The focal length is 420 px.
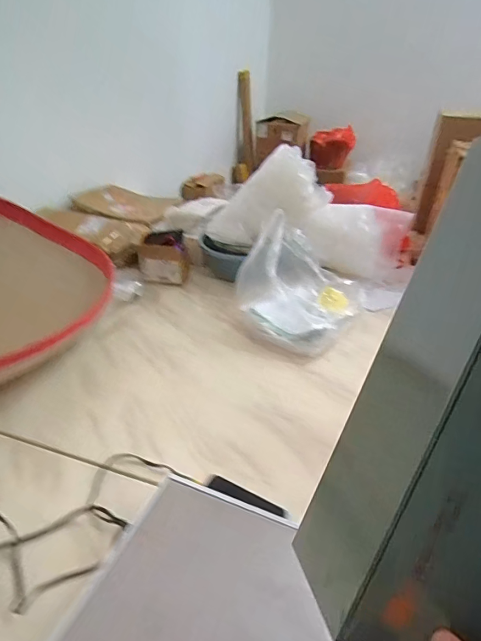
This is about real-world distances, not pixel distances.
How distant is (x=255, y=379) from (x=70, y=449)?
1.356ft

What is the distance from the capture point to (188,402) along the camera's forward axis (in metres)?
0.879

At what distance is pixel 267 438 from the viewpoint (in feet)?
2.643

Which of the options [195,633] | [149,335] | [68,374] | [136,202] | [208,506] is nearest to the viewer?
[195,633]

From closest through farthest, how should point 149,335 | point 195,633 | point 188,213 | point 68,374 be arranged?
1. point 195,633
2. point 68,374
3. point 149,335
4. point 188,213

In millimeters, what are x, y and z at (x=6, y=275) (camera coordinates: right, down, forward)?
(-692, -134, 1230)

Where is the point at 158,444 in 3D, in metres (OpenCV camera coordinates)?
(-0.153, 0.231, 0.774)

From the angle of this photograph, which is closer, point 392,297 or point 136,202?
point 392,297

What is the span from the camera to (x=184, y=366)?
3.265 feet

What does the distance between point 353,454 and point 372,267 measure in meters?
0.783

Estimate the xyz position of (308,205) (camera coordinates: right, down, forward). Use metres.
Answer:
(0.212, -0.357, 1.293)

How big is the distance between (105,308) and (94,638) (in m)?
0.846

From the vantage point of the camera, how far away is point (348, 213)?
1316 millimetres

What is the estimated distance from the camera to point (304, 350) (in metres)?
1.029

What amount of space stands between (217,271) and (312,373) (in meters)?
0.532

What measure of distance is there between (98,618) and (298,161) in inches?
45.78

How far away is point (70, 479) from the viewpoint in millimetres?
719

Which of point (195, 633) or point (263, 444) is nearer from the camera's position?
point (195, 633)

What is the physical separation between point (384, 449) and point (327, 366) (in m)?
0.251

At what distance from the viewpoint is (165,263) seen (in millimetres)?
1301

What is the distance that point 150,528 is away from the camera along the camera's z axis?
1.658 feet

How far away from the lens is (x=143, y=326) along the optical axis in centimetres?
113.4

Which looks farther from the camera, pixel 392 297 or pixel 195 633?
pixel 392 297
